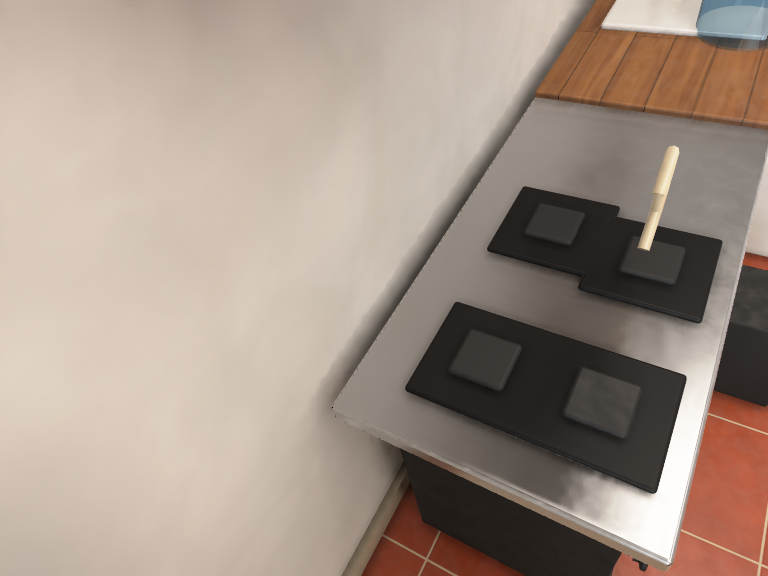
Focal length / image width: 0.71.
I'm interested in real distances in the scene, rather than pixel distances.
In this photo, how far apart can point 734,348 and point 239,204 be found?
1.73 m

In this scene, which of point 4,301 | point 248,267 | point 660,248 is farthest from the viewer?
point 660,248

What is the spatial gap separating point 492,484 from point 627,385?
32.4 cm

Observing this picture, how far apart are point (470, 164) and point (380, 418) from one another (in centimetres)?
88.8

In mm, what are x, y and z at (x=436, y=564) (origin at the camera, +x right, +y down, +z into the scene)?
(171, 903, 1803)

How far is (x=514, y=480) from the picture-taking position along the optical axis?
101.7 cm

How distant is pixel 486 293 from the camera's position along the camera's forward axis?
4.307ft

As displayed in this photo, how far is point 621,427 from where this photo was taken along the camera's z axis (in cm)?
101.4

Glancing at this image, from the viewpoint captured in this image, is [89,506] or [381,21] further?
[381,21]

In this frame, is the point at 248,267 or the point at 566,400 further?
the point at 566,400

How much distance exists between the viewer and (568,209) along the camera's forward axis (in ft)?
4.60

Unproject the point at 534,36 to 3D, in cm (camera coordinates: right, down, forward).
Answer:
(50.7, -84.8, 186.1)

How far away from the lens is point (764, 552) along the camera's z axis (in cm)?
168.0

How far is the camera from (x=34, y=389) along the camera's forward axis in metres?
0.66

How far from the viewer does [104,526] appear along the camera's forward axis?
81.6 centimetres

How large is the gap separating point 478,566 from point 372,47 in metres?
1.57

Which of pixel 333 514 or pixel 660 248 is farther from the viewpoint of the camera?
pixel 333 514

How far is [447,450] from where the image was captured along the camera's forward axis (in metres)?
1.07

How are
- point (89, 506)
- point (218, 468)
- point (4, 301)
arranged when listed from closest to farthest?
point (4, 301) → point (89, 506) → point (218, 468)

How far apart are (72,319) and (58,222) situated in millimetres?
124

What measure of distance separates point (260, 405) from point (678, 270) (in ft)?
3.11

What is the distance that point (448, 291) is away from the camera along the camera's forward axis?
4.381 feet

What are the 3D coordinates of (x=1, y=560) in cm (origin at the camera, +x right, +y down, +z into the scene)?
(-47.4, 33.7, 68.4)
